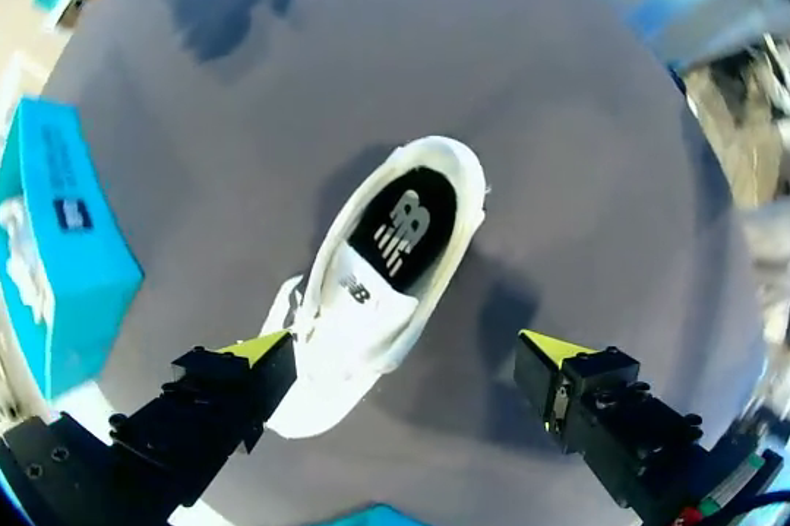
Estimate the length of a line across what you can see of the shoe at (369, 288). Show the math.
Physical size: about 7.5 cm
Endpoints: (318, 251), (423, 328)
Size in the image = sqrt((423 - 318)^2 + (328 - 251)^2) = 130 px
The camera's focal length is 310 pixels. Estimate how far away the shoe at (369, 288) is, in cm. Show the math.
Depth = focal length * physical size / size in the image = 310 * 7.5 / 130 = 17.9 cm
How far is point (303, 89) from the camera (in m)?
0.263
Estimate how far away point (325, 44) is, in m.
0.263
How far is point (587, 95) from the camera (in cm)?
26.1
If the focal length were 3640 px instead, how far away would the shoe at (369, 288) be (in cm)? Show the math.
Depth = focal length * physical size / size in the image = 3640 * 7.5 / 130 = 210.0 cm
